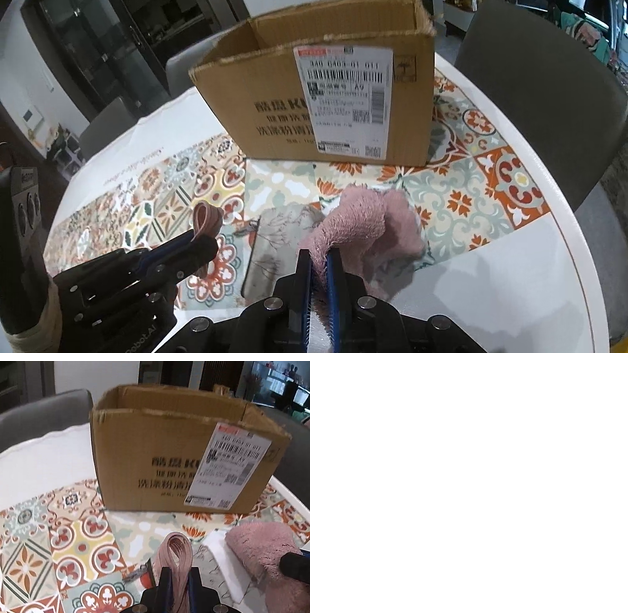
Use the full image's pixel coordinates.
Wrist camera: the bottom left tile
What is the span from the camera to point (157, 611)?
7.6 centimetres

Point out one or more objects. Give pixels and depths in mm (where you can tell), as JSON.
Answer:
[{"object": "pink looped band", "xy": [177, 559]}, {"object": "patterned tile mat", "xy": [26, 555], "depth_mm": 208}]

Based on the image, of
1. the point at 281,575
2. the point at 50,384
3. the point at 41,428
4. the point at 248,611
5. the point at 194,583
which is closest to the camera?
the point at 194,583

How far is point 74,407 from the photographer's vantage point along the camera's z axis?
20.63 inches

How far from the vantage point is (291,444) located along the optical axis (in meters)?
0.392

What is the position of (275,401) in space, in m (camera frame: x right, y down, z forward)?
(2.046, -1.669, 2.718)

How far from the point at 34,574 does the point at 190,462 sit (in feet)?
0.774

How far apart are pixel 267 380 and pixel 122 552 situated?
10.894 ft

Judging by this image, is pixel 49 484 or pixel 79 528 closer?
pixel 79 528

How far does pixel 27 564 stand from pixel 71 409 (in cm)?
47.6

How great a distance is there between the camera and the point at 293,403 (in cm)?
262.0

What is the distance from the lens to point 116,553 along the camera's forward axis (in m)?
0.221

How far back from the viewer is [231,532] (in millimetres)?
208

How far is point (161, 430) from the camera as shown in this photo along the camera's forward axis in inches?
7.40

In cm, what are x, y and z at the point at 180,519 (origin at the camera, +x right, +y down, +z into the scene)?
(3.7, 4.6, 26.8)

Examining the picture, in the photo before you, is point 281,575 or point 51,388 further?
point 51,388

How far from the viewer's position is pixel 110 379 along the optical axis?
1.159m

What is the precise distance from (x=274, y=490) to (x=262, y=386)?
298.9cm
